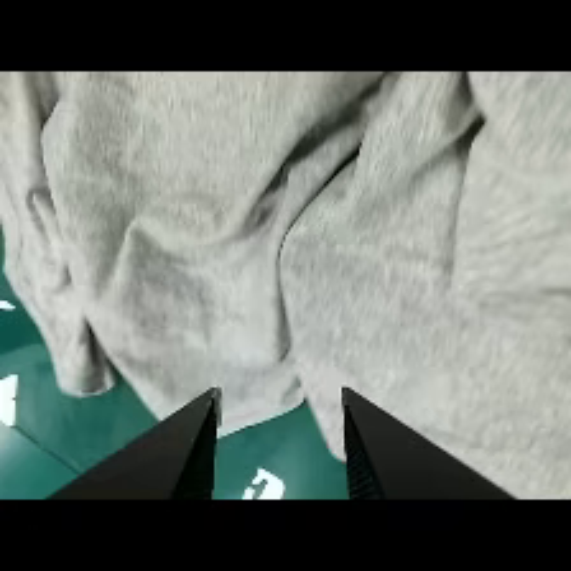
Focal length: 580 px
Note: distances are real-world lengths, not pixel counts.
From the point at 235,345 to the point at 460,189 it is 16.4cm.
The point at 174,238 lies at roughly 36.4cm from the camera.
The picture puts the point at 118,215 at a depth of 37.4cm.
